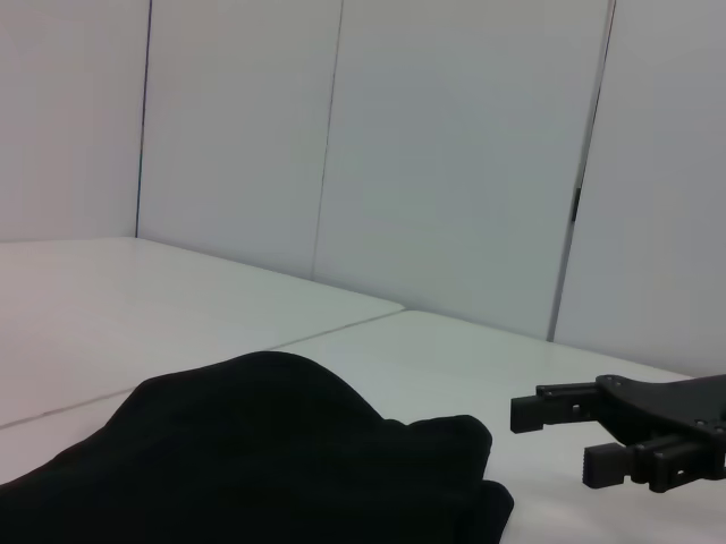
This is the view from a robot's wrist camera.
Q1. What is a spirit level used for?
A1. It is used to check whether a surface is perfectly horizontal or vertical.

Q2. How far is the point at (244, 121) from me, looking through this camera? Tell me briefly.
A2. Looks like 1036 millimetres.

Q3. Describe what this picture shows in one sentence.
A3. A dark, crumpled cloth-like item lies on a pale surface in front of white panels, with a black robot gripper reaching in from the right.

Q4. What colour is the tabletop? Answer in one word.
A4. White

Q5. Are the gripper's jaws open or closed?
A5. The gripper's jaws are open.

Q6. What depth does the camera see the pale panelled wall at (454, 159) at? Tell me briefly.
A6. Close to 885 millimetres.

